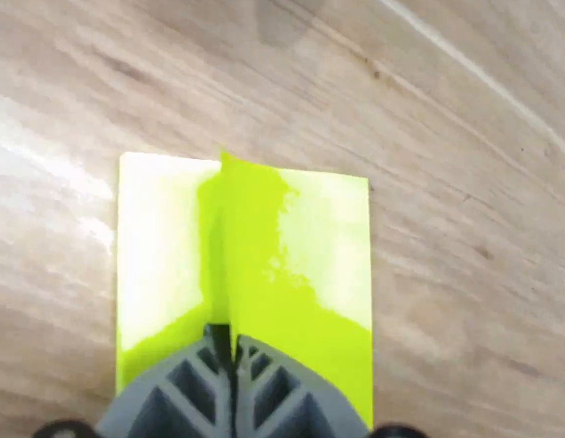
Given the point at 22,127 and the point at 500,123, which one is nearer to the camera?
the point at 22,127

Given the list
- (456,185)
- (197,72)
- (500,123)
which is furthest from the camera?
(500,123)

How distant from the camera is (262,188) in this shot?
0.434 ft

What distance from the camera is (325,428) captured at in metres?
0.078

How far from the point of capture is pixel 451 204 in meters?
0.179

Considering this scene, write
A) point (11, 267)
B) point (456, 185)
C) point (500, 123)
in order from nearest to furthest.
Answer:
point (11, 267) → point (456, 185) → point (500, 123)

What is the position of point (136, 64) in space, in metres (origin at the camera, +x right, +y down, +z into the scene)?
(-0.036, -0.039, 0.116)

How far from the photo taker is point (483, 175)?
0.192m

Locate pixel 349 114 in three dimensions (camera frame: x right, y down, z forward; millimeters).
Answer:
(22, -33, 154)

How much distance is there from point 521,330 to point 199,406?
159mm

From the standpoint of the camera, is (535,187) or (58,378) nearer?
(58,378)

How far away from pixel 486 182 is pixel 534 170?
3.9 cm

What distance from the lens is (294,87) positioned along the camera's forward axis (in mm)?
143

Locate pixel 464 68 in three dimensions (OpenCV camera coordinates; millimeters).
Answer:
(73, -60, 192)

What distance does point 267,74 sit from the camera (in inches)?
5.43

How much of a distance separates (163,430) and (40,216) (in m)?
0.053

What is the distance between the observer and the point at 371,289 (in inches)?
6.05

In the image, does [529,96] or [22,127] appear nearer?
[22,127]

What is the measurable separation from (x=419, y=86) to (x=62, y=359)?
146 mm

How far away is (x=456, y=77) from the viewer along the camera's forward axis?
188 millimetres

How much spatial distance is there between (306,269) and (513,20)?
16.8 centimetres

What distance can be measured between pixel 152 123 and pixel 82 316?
0.050m

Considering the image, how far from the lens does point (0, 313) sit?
94 millimetres
